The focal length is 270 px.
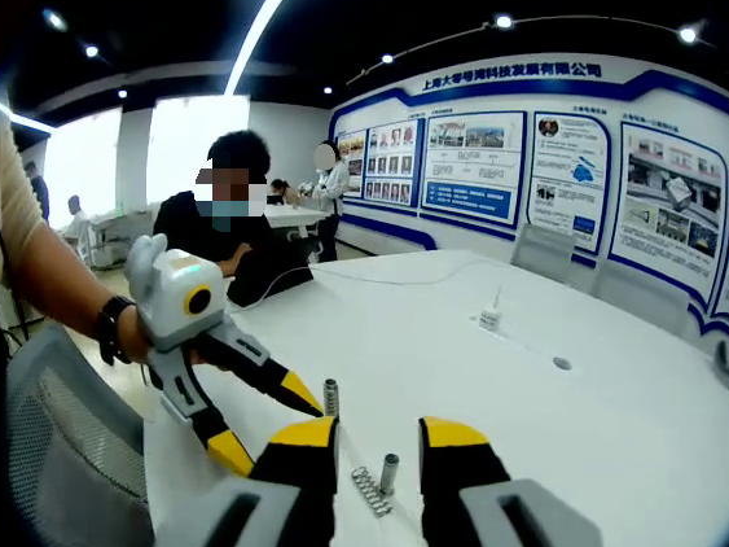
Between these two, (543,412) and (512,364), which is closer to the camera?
(543,412)

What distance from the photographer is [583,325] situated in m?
0.499

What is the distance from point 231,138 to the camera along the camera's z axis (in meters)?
0.598

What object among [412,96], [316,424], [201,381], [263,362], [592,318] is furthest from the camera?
[412,96]

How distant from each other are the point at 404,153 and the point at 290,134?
7.794 feet

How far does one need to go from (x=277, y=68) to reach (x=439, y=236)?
3396 millimetres

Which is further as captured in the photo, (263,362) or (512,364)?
(512,364)

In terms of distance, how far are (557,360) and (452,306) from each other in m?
0.265

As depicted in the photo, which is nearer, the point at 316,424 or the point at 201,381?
the point at 316,424

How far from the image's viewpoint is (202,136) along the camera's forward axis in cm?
338.5

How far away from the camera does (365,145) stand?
367.1 cm

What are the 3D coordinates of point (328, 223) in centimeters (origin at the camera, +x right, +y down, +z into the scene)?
(-32.9, -45.2, 242.7)

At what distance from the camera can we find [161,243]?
0.173 metres

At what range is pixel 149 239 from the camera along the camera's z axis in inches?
6.38

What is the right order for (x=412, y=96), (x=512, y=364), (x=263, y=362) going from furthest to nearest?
(x=412, y=96), (x=512, y=364), (x=263, y=362)

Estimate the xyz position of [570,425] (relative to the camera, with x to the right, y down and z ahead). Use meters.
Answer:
(0.260, 0.190, 0.231)

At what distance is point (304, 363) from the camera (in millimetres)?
365

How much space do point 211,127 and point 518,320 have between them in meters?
4.728

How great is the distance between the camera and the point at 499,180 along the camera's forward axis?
208.1cm

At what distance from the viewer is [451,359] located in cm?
38.9

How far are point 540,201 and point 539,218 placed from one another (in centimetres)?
13.9

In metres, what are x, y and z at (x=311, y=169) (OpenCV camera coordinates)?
(-0.975, -1.897, 4.638)

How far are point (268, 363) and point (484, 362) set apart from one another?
32.2cm
